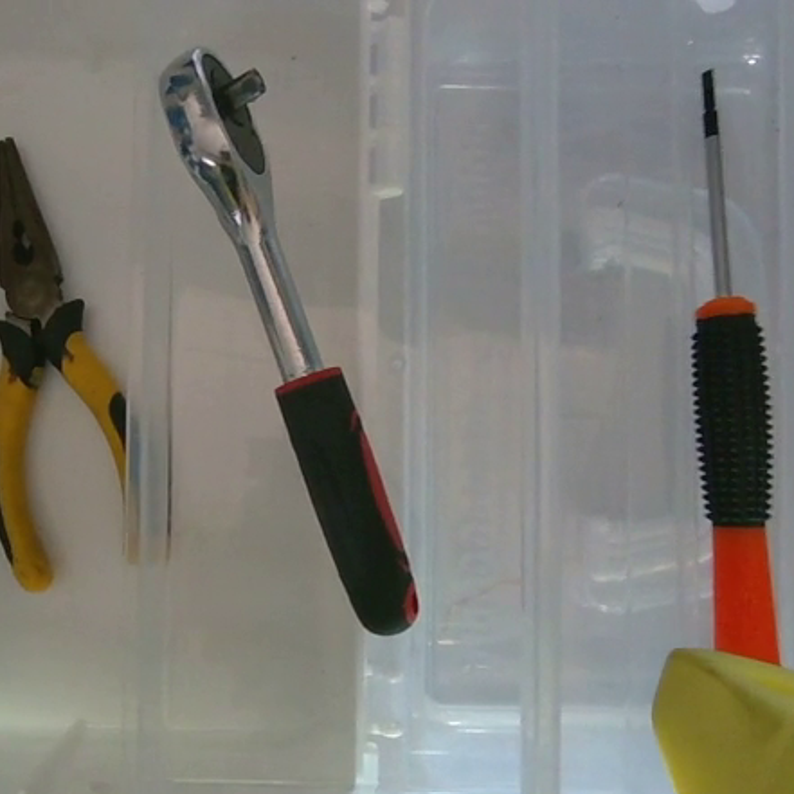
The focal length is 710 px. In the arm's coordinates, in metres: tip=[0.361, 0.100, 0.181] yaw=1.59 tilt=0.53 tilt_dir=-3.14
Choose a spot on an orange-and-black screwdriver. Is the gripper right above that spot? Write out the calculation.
Orange-and-black screwdriver: at (733, 395)
Where the gripper would land: (300, 552)
Error right in the picture ≈ 0.087 m
Error up in the picture ≈ 0.043 m
Picture right, in the arm's axes = (cos(yaw), sin(yaw)) = (cos(1.59), sin(1.59)) = (-0.019, 1.000)
Picture up, in the arm's axes = (-sin(yaw), cos(yaw)) = (-1.000, -0.019)
Move = error right × picture right + error up × picture up = 0.087 × (-0.019, 1.000) + 0.043 × (-1.000, -0.019) = (-0.045, 0.086) m
Target = tip + move = (0.361, 0.100) + (-0.045, 0.086) = (0.316, 0.186) m
Length of the move = √((-0.045)² + 0.086²) = 0.097 m
Lined up (within 0.02 m)? 0.097 ≥ 0.02, so no
